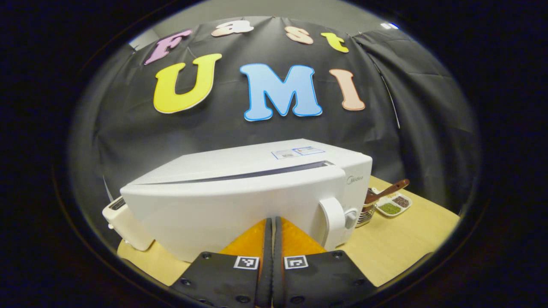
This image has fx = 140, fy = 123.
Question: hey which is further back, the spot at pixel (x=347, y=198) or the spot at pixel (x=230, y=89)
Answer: spot at pixel (x=230, y=89)

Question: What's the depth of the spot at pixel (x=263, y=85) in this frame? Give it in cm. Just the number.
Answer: 52.0

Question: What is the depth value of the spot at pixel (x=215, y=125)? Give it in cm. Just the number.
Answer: 50.0

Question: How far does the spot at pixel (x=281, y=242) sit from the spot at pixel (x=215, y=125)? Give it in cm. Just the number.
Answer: 52.3

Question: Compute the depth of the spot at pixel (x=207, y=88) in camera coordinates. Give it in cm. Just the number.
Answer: 45.8

